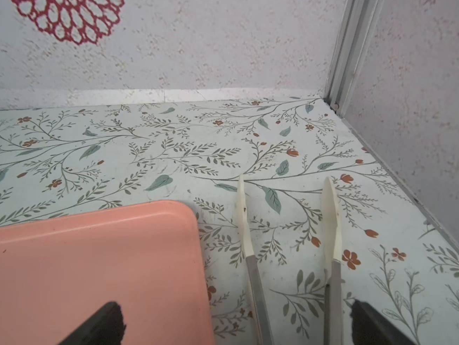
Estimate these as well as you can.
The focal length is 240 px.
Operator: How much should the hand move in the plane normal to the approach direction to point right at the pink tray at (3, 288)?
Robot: 0.179 m left; 0.063 m down.
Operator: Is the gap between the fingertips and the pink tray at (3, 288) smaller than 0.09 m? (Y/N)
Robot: N.
